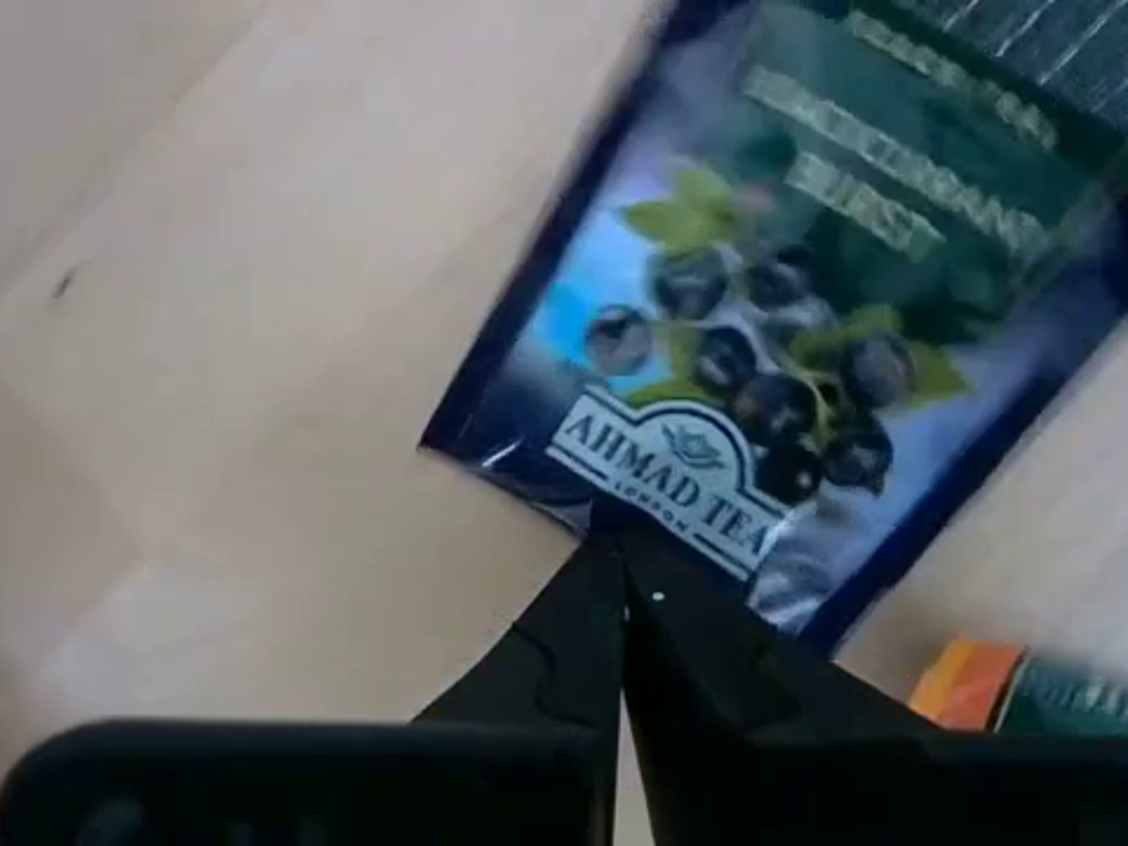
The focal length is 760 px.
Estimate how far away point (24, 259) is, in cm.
12.5
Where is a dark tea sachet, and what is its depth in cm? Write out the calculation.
Location: (856, 238)
Edge pixels: (576, 174), (1018, 434)
Apparent span = √((1018 - 576)² + (434 - 174)²) = 513 px
Real span ≈ 7.4 cm
Distance from the camera = focal length × real span / apparent span = 760 × 7.4 / 513 = 11.0 cm
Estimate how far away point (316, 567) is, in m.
0.123
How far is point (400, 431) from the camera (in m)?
0.121
